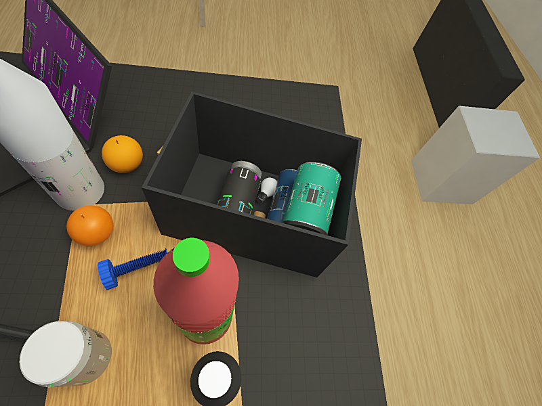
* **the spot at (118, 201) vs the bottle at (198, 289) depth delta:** 0.33 metres
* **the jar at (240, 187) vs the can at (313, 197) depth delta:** 0.09 metres
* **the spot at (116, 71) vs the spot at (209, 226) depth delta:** 0.26 metres
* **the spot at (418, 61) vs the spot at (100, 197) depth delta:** 1.68 metres
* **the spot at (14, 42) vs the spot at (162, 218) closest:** The spot at (162, 218)
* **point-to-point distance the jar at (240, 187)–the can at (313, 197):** 0.15 metres
